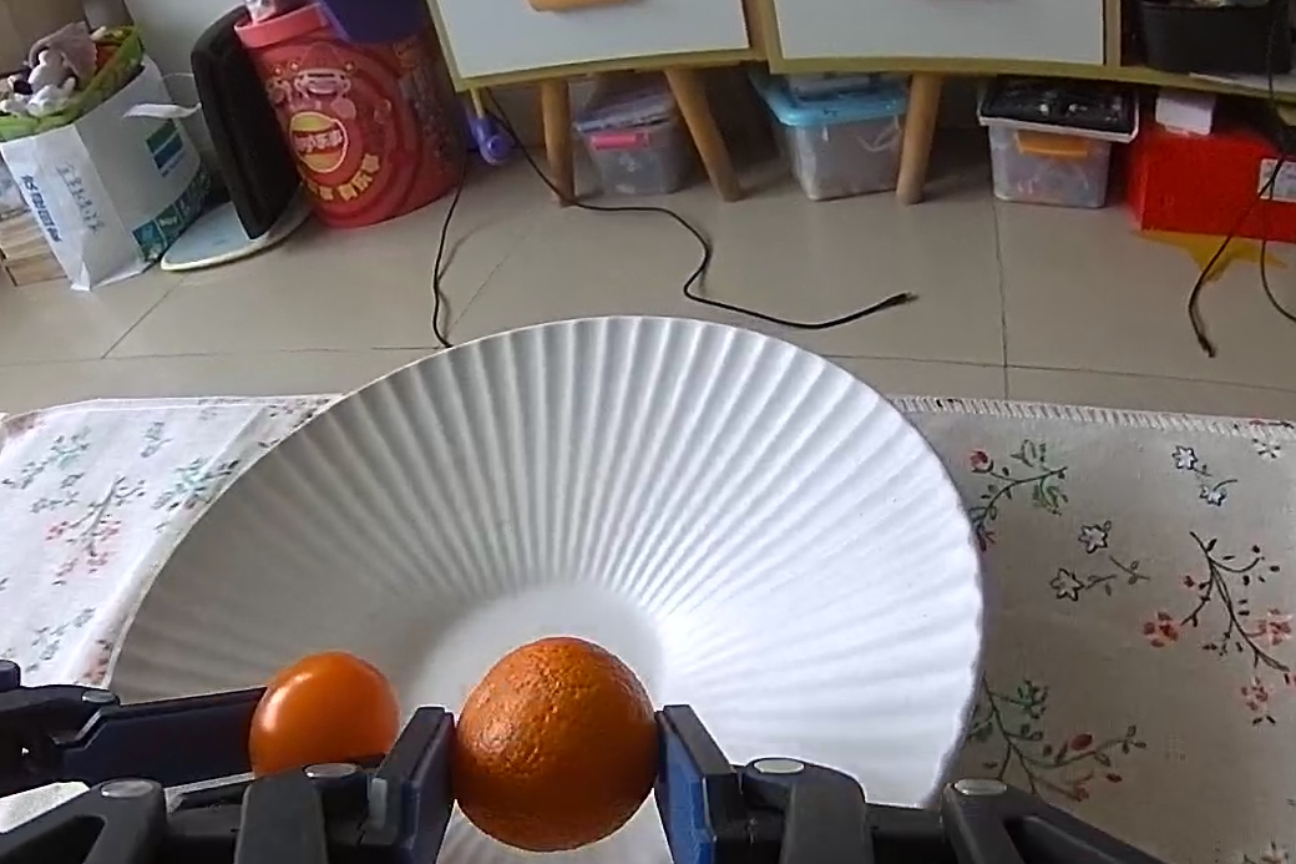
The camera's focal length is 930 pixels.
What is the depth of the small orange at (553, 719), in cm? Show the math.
Real span ≈ 3.1 cm
Edge pixels: (553, 637), (553, 850)
Span in the image = 850 - 637 = 213 px
Depth = focal length * real span / span in the image = 930 * 3.1 / 213 = 13.5 cm
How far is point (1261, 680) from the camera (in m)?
0.179
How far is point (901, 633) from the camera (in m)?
0.175
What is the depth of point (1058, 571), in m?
0.219
